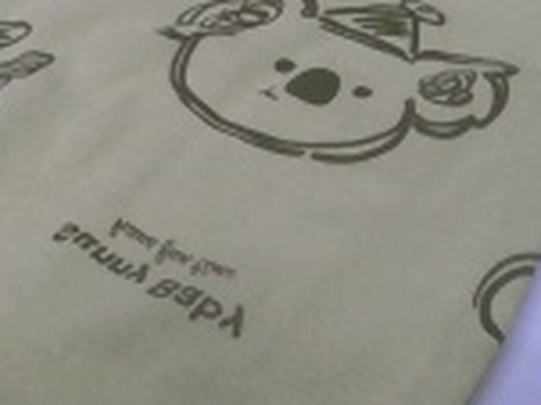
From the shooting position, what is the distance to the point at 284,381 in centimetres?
14.2

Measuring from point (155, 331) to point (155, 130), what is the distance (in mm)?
61

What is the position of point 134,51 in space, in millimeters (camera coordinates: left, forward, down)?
(38, 217, -42)

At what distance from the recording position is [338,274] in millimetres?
161

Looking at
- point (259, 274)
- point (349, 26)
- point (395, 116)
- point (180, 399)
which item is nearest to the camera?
point (180, 399)

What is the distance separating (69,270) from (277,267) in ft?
0.143

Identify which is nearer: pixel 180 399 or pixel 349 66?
pixel 180 399

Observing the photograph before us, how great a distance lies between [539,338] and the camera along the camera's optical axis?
152mm

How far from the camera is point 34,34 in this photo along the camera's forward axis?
8.80 inches

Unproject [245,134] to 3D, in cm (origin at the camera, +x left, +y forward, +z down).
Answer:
(0.6, 19.2, -1.7)

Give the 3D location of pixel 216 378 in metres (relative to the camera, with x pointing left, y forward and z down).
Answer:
(0.010, 0.143, 0.033)

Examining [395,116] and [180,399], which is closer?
[180,399]

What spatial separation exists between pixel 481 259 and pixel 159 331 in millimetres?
67

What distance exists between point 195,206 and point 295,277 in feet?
0.101

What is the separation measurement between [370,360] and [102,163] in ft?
0.266

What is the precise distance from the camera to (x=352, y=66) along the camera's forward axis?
21.0cm

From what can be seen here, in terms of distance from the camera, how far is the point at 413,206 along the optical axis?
0.571 feet

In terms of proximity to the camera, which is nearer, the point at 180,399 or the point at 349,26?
the point at 180,399

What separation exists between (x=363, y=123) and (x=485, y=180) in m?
0.033

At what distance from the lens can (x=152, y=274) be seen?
0.528ft

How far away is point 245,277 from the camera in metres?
0.160

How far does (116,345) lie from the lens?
0.148 metres

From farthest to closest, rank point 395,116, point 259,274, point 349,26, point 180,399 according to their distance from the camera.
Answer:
point 349,26 → point 395,116 → point 259,274 → point 180,399
